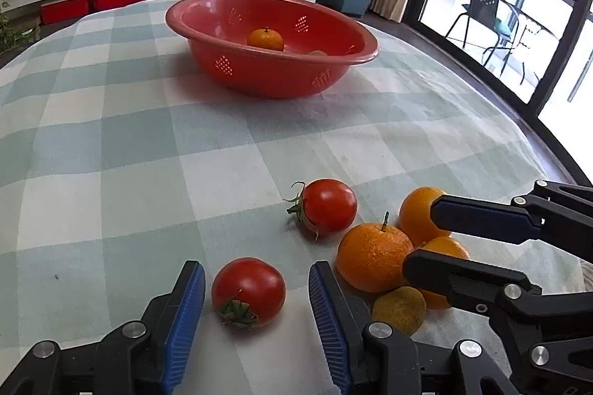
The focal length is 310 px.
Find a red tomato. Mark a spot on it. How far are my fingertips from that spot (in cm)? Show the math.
Where the fingertips would meet: at (255, 272), depth: about 13.1 cm
Red tomato: at (247, 290), depth: about 12.0 cm
Forward = object depth - fingertip depth = 12.0 - 13.1 = -1.1 cm
Right of the fingertips: about -0.3 cm
Down from the fingertips: about 0.5 cm
Total distance = sqrt(forward^2 + right^2 + down^2) = sqrt((-1.1)^2 + (-0.3)^2 + 0.5^2) = 1.2 cm
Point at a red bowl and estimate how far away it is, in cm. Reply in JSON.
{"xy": [216, 23], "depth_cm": 30.2}
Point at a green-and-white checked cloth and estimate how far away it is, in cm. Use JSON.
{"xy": [98, 165], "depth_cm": 18.5}
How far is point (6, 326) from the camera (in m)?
0.108
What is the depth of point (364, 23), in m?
2.001
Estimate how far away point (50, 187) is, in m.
0.165
